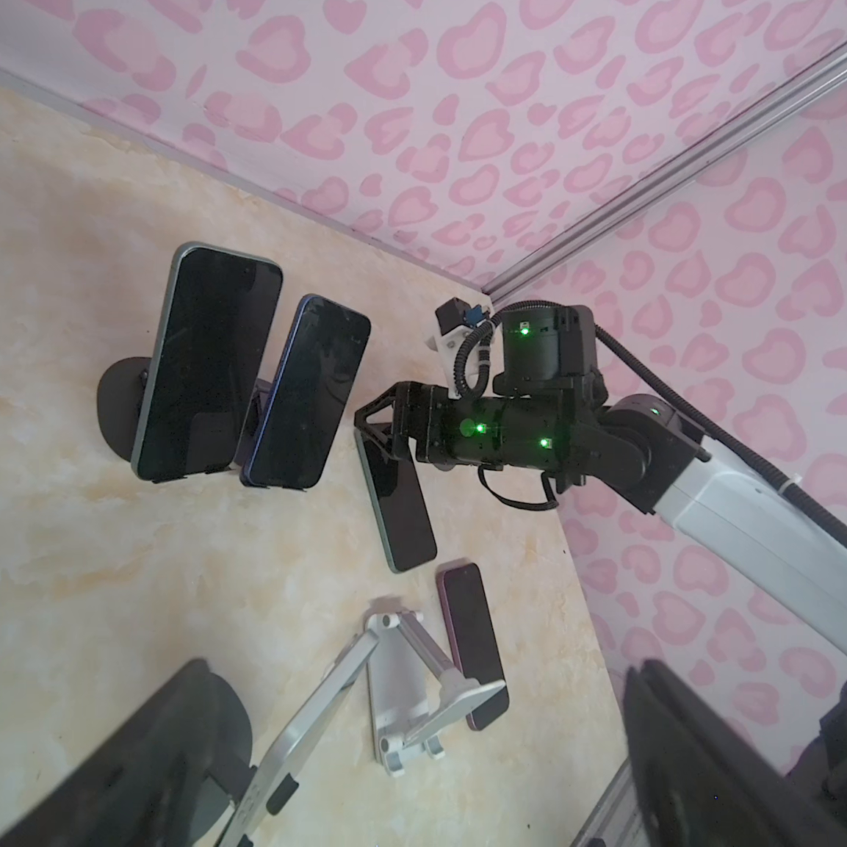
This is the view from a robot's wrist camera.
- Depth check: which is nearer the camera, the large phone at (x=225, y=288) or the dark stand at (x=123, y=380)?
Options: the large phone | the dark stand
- the large phone
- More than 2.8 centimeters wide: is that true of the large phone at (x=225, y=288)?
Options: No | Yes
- Yes
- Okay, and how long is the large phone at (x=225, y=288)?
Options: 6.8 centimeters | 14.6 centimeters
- 14.6 centimeters
